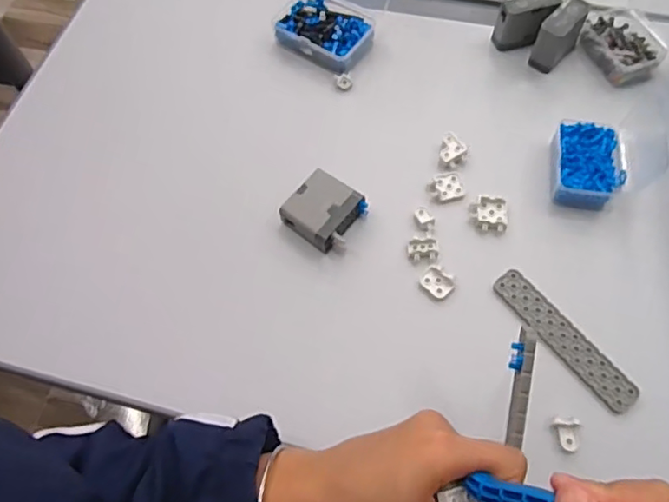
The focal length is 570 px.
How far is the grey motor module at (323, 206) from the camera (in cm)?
48.4
